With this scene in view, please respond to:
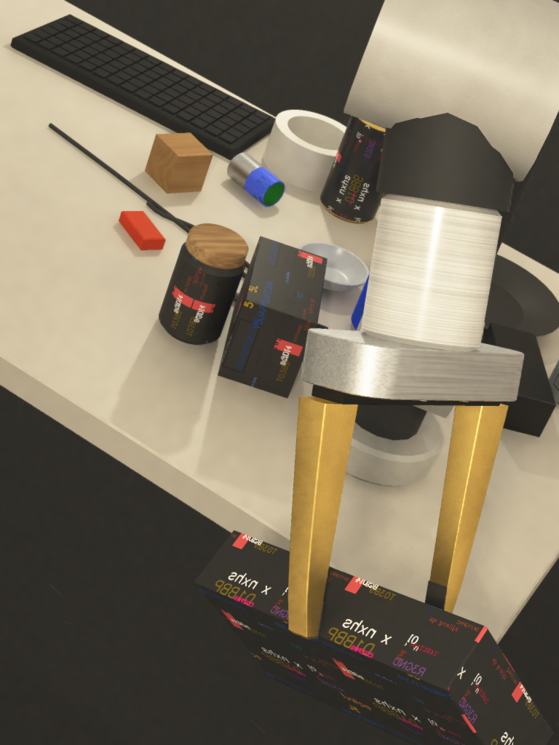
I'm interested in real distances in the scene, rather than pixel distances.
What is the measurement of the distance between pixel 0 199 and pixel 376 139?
1.354 ft

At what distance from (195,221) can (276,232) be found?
3.68 inches

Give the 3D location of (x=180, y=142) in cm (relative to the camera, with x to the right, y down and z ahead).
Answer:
(-10.5, -24.6, 166.4)

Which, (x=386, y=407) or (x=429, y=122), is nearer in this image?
(x=429, y=122)

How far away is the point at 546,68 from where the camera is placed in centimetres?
74.9

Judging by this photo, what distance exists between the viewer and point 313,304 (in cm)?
139.7

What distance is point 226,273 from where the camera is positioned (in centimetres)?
139.6

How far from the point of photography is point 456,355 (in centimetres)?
78.6

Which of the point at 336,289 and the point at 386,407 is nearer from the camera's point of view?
the point at 386,407

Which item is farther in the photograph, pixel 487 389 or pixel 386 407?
pixel 386 407

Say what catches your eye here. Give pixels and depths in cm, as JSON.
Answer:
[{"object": "keyboard", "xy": [146, 84], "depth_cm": 182.8}, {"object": "jar", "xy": [204, 284], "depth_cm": 139.6}]

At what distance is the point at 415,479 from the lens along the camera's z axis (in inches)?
53.70

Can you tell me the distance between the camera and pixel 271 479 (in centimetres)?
131.2

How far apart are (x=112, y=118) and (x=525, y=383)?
58.4cm

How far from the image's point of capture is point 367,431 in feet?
4.434

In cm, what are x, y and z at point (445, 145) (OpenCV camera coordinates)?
(8.1, -11.1, 76.4)

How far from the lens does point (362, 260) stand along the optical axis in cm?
163.1

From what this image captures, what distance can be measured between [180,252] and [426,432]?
0.274m
